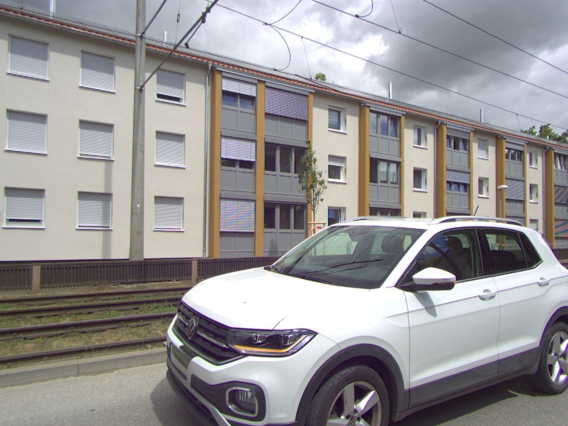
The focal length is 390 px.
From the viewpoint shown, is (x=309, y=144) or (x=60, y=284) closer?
(x=60, y=284)

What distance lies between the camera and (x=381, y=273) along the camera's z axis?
2.88 meters

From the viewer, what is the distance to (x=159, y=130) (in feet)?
53.6

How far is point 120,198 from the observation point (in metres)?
15.2

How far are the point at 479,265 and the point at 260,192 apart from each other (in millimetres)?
15227

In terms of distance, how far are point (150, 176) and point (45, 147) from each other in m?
3.94

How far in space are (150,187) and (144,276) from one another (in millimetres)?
6421

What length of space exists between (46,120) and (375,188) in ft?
54.0

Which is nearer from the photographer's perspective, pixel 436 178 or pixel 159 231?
pixel 159 231

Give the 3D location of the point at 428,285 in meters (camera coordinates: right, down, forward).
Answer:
(0.99, 0.48, 2.75)

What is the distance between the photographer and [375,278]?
279cm

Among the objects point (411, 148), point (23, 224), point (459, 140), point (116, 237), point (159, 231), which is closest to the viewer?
point (23, 224)

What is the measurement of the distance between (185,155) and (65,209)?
5.26 m

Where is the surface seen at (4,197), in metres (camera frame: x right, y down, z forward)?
(-9.93, -0.52, 13.16)

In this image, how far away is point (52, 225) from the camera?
1381 cm

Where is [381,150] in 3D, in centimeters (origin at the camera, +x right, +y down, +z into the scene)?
(554, -344, 2289)

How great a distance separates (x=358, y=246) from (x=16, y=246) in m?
13.6

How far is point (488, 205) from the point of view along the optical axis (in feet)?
96.3

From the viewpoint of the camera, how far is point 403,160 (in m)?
24.5

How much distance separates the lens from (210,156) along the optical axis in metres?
17.1

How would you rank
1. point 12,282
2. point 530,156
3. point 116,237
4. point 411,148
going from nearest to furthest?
1. point 12,282
2. point 116,237
3. point 411,148
4. point 530,156

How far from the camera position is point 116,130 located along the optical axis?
15.2 meters
